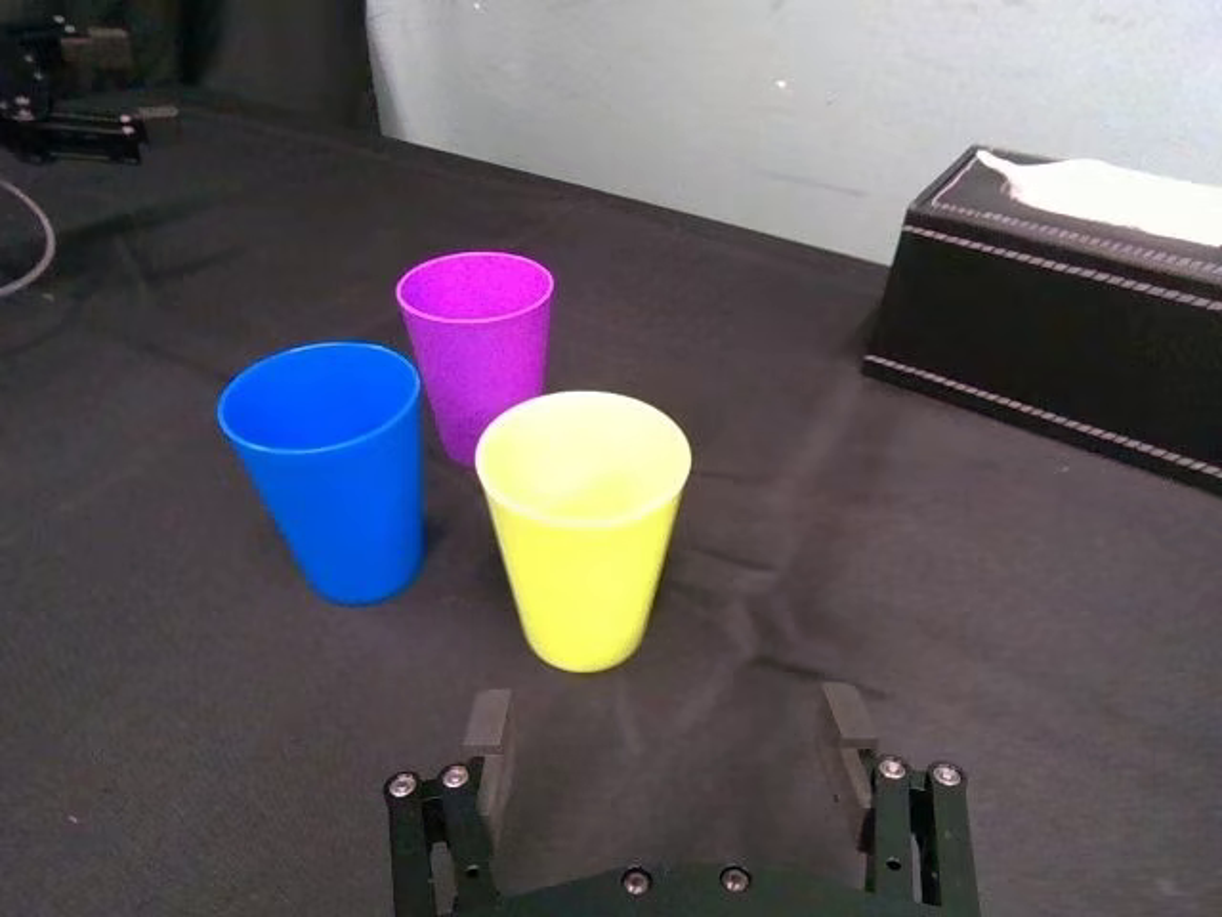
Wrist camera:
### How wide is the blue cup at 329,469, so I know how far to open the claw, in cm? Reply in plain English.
To grasp the blue cup at 329,469, the gripper must open about 5.5 cm.

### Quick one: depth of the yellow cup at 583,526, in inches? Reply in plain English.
Measured from the camera, the yellow cup at 583,526 is 7.9 in away.

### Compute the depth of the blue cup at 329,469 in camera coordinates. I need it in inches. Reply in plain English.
Seen from the camera, the blue cup at 329,469 lies at a depth of 9.0 in.

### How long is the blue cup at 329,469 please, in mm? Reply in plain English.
The real-world length of the blue cup at 329,469 comes to approximately 94 mm.

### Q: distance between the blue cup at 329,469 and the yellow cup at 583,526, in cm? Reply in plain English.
The distance separating the blue cup at 329,469 and the yellow cup at 583,526 is roughly 8.4 cm.

